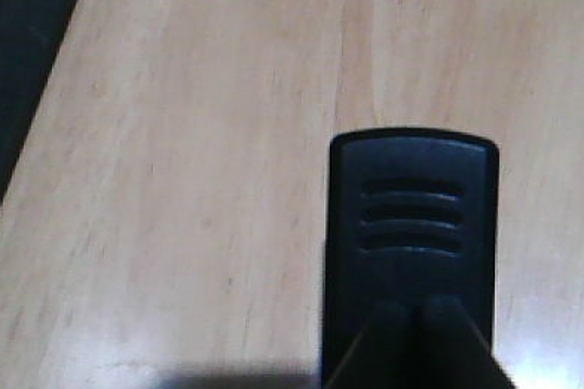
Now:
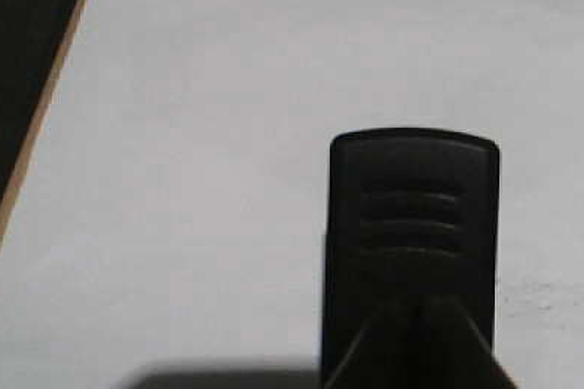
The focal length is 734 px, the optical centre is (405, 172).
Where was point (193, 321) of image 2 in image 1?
[194, 320]
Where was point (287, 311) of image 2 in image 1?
[287, 310]
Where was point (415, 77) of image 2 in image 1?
[414, 76]
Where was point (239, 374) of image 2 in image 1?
[240, 374]
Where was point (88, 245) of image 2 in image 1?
[89, 246]
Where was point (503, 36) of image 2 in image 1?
[502, 34]
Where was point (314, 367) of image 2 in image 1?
[314, 369]
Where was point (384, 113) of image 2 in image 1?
[383, 112]
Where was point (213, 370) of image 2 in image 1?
[213, 369]
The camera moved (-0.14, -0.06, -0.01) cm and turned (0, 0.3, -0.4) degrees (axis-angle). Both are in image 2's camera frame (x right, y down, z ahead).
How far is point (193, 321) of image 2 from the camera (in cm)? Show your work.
Match in image 1: (194, 320)
Lens distortion: small
Corrected for the turn = (194, 320) rotated by (0, -0.3, 0.4) degrees = (189, 319)
Parallax in x = 189 − 193 = -4 px, too small to triangulate
Estimated depth ≈ 21.5 cm
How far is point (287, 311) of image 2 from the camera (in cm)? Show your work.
Match in image 1: (287, 310)
Lens distortion: small
Corrected for the turn = (287, 310) rotated by (0, -0.3, 0.4) degrees = (282, 309)
Parallax in x = 282 − 287 = -5 px, too small to triangulate
Estimated depth ≈ 21.4 cm
